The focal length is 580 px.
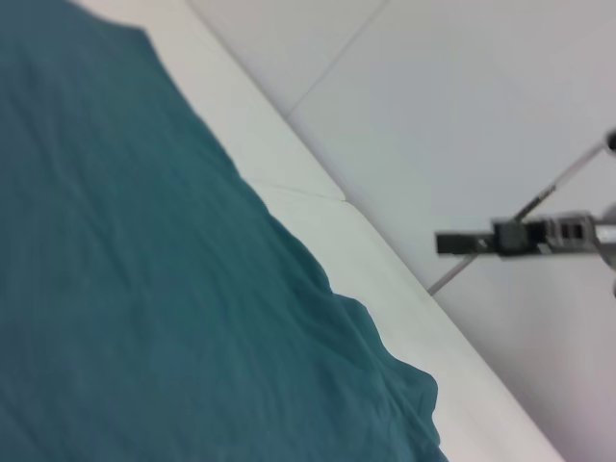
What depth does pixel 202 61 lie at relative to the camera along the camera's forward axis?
87.4 centimetres

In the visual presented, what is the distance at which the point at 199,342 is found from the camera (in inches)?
15.03

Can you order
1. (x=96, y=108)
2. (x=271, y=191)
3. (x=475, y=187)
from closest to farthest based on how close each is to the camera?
1. (x=96, y=108)
2. (x=271, y=191)
3. (x=475, y=187)

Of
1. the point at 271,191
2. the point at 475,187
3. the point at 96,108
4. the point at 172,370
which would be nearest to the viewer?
the point at 172,370

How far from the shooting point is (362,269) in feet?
2.340

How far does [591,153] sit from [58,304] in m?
0.665

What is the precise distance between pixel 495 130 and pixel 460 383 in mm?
351

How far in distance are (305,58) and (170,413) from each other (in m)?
0.748

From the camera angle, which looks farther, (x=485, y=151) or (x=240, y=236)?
(x=485, y=151)

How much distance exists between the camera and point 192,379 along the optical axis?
1.149 ft

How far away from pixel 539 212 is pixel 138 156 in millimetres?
534

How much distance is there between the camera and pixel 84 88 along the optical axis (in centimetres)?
52.9

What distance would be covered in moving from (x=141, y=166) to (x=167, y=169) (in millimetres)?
33

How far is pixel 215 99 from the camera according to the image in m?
0.786

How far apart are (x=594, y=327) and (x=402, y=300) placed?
0.803 ft

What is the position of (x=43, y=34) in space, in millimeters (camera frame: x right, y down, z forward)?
(-238, -185, 547)

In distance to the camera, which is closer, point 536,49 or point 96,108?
point 96,108

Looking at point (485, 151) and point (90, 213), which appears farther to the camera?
point (485, 151)

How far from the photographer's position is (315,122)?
951 millimetres

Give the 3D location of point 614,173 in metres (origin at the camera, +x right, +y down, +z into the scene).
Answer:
(0.389, -0.076, 0.736)

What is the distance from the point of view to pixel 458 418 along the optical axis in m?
0.594

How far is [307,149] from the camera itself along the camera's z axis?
3.102 ft

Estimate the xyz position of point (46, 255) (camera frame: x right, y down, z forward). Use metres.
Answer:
(-0.146, 0.012, 0.339)
